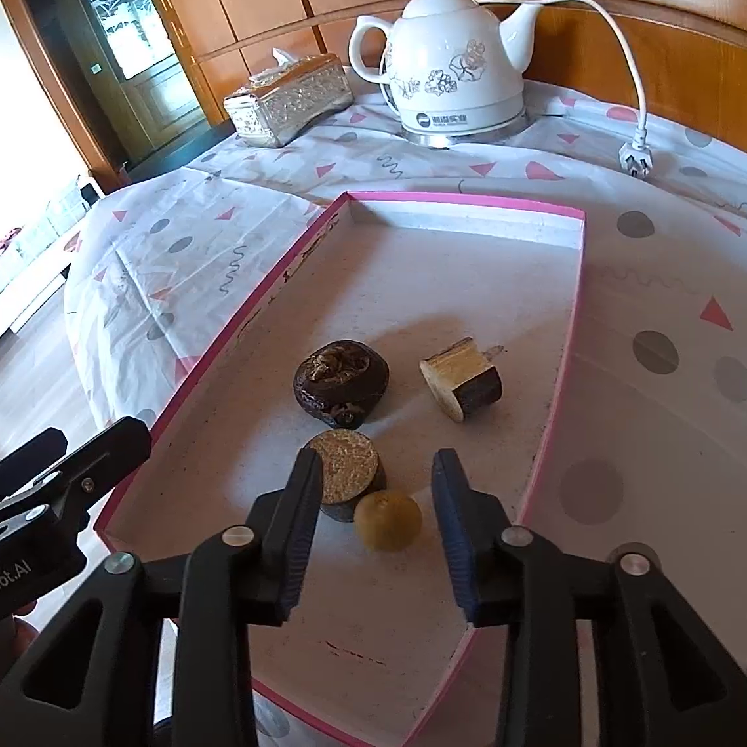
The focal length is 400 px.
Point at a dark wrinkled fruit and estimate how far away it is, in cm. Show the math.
Position in the image: (341, 382)
Endpoints: (316, 418), (365, 344)
Size in the image = sqrt((365 - 316)^2 + (418 - 344)^2) = 89 px
Real size ≈ 4.4 cm
Depth = focal length * real size / size in the image = 400 * 4.4 / 89 = 19.8 cm
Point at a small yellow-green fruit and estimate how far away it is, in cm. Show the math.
Position in the image: (389, 519)
Endpoints: (353, 521), (422, 521)
Size in the image = 422 - 353 = 69 px
Real size ≈ 2.6 cm
Depth = focal length * real size / size in the image = 400 * 2.6 / 69 = 15.1 cm
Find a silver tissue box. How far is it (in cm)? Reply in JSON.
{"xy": [287, 98], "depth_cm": 48.2}
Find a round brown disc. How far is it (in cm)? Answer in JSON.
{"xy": [347, 472], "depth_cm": 15.7}
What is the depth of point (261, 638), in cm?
14.0
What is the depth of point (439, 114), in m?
0.355
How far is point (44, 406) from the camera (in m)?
1.137
